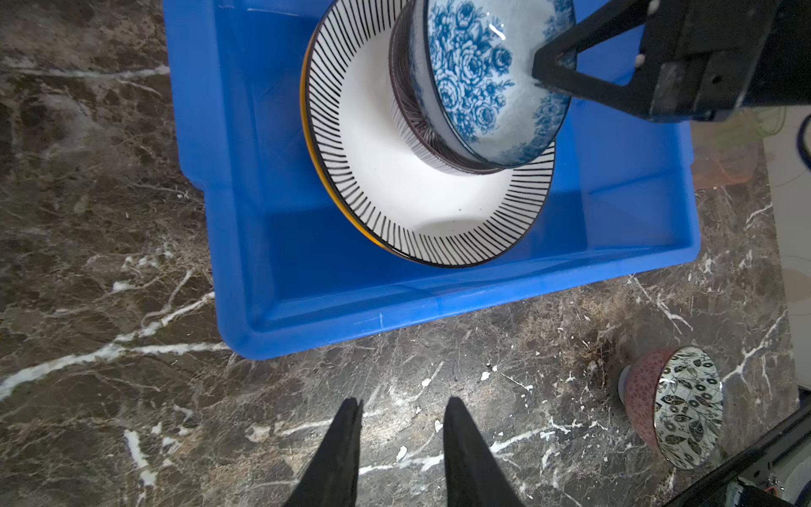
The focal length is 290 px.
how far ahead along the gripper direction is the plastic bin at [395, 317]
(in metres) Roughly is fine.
~0.06 metres
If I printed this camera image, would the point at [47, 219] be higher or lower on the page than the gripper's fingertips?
higher
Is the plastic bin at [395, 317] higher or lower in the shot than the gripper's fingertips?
higher
